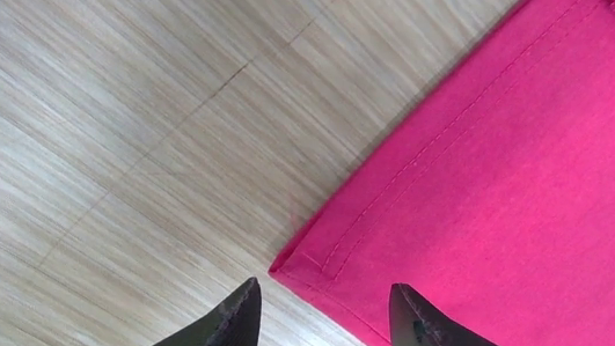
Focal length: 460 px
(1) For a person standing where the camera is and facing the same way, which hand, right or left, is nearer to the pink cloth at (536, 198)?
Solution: right
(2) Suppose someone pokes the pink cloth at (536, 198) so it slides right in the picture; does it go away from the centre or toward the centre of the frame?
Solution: away from the centre
